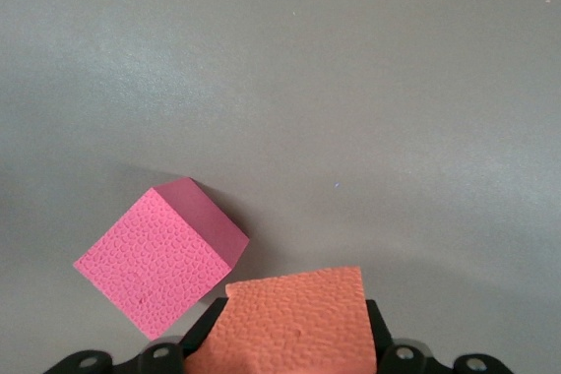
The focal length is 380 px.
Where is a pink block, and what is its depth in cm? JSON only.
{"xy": [158, 261], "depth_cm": 19.8}
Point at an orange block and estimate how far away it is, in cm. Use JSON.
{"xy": [296, 331], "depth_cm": 11.7}
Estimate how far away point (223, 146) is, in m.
0.253
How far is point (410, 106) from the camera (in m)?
0.252
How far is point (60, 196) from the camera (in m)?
0.255
